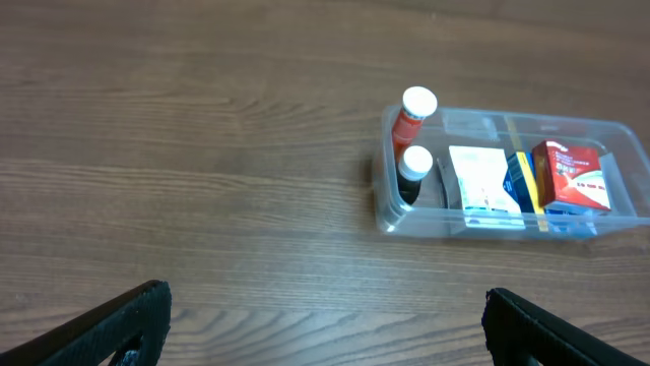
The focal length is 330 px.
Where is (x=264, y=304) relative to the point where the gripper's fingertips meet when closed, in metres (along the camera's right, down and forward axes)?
(-0.065, 0.095, 0.257)

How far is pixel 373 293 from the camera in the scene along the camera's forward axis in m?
0.372

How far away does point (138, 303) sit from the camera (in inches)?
3.17

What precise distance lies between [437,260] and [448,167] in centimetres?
11.8

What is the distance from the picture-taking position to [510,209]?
397 mm

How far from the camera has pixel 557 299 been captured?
15.65 inches

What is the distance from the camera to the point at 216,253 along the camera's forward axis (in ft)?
1.211

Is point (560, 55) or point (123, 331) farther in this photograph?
point (560, 55)

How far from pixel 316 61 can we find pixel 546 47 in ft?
1.469

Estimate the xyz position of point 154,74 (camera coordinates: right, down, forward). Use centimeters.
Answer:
(-24.5, -15.6, 46.9)

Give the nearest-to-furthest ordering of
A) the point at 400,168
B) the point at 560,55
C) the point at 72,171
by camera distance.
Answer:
1. the point at 400,168
2. the point at 72,171
3. the point at 560,55

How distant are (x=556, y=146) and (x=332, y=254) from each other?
0.315 meters

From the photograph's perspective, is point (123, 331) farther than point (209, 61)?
No

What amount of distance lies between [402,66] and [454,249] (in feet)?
1.004

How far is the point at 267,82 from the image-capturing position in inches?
19.21

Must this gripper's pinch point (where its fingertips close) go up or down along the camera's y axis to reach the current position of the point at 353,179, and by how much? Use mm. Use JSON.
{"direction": "up", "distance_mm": 39}

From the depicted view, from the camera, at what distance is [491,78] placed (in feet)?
1.825

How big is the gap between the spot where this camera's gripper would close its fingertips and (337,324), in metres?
0.283

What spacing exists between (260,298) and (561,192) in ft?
1.205

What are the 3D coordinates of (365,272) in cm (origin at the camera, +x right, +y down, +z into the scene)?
(4.5, 10.3, 38.2)

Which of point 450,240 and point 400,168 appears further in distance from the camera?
point 450,240

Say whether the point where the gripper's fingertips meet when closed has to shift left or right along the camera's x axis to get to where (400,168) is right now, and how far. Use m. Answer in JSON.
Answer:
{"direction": "right", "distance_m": 0.075}

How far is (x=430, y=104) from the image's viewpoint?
32.2 centimetres

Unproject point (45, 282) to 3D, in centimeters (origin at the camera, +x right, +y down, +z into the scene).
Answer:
(-28.7, 10.1, 33.4)

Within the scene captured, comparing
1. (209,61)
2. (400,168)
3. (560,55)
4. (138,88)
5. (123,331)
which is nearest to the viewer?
(123,331)

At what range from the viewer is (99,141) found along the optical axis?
1.346ft

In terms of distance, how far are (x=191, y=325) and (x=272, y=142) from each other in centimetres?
23.6
